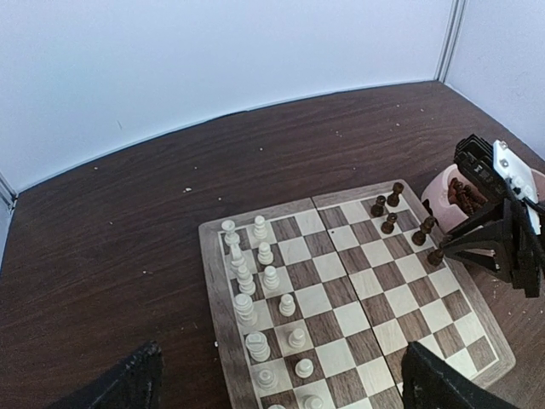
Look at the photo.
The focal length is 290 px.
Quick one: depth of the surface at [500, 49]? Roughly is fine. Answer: Its depth is about 52 centimeters.
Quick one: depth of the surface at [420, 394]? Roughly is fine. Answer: Its depth is about 8 centimeters.
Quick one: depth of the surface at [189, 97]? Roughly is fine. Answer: Its depth is about 51 centimeters.
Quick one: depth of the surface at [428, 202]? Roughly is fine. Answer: Its depth is about 36 centimeters.
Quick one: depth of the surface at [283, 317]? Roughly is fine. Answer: Its depth is about 26 centimeters.
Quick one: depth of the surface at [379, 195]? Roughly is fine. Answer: Its depth is about 33 centimeters.
